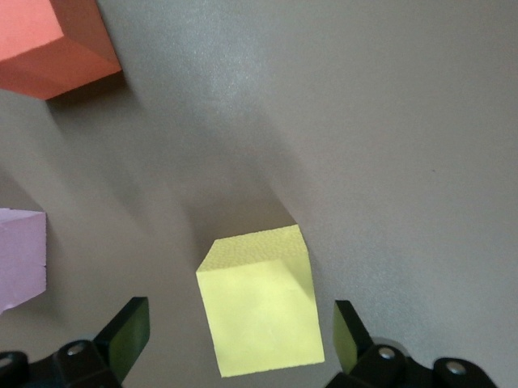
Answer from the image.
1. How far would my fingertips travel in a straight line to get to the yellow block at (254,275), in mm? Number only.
23
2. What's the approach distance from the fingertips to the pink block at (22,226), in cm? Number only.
4.5
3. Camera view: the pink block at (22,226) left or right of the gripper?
left
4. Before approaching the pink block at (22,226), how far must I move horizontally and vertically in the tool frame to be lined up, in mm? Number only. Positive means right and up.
[-148, 39]
